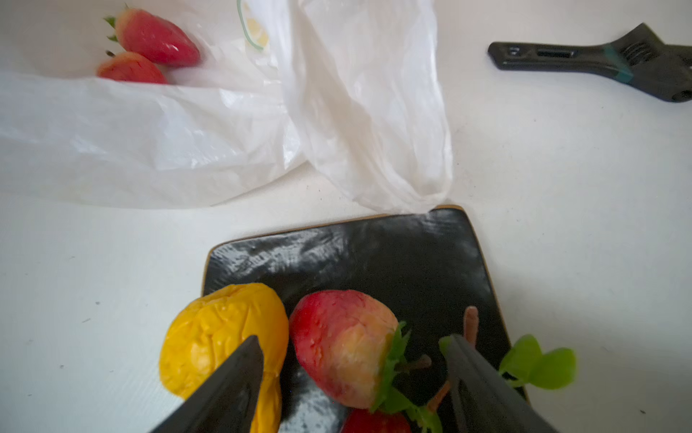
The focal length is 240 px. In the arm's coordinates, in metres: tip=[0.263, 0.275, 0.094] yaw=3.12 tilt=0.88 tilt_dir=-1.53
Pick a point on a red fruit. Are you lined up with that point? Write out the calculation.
Red fruit: pixel (342, 327)
Going straight down, the gripper lands at: (354, 343)
Offset right in the picture: about -0.006 m
Offset up in the picture: about 0.008 m
Picture right, in the arm's axes = (cos(yaw), sin(yaw)) = (cos(3.12), sin(3.12)) = (-1.000, 0.022)
Picture up, in the arm's axes = (-sin(yaw), cos(yaw)) = (-0.022, -1.000)
Move = offset right * picture right + offset up * picture up = -0.006 * (-1.000, 0.022) + 0.008 * (-0.022, -1.000) = (0.006, -0.008) m
Goal = tip + move = (0.263, 0.275) + (0.006, -0.008) = (0.269, 0.267) m
Length of the move = sqrt(0.006^2 + (-0.008)^2) = 0.010 m
Lined up (within 0.02 m)? 0.010 < 0.02, so yes
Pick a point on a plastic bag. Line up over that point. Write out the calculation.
Plastic bag: pixel (246, 100)
Going straight down, the gripper lands at: (354, 343)
Offset right in the picture: about -0.077 m
Offset up in the picture: about 0.147 m
Picture right, in the arm's axes = (cos(yaw), sin(yaw)) = (cos(3.12), sin(3.12)) = (-1.000, 0.022)
Picture up, in the arm's axes = (-sin(yaw), cos(yaw)) = (-0.022, -1.000)
Move = offset right * picture right + offset up * picture up = -0.077 * (-1.000, 0.022) + 0.147 * (-0.022, -1.000) = (0.074, -0.149) m
Goal = tip + move = (0.263, 0.275) + (0.074, -0.149) = (0.337, 0.126) m
Length of the move = sqrt(0.074^2 + (-0.149)^2) = 0.166 m
Lined up to begin with (within 0.02 m)? 0.166 >= 0.02, so no
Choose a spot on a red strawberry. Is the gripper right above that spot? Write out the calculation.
Red strawberry: pixel (147, 35)
Going straight down, the gripper lands at: (354, 343)
Offset right in the picture: about -0.214 m
Offset up in the picture: about 0.264 m
Picture right, in the arm's axes = (cos(yaw), sin(yaw)) = (cos(3.12), sin(3.12)) = (-1.000, 0.022)
Picture up, in the arm's axes = (-sin(yaw), cos(yaw)) = (-0.022, -1.000)
Move = offset right * picture right + offset up * picture up = -0.214 * (-1.000, 0.022) + 0.264 * (-0.022, -1.000) = (0.208, -0.269) m
Goal = tip + move = (0.263, 0.275) + (0.208, -0.269) = (0.471, 0.006) m
Length of the move = sqrt(0.208^2 + (-0.269)^2) = 0.340 m
Lined up (within 0.02 m)? 0.340 >= 0.02, so no
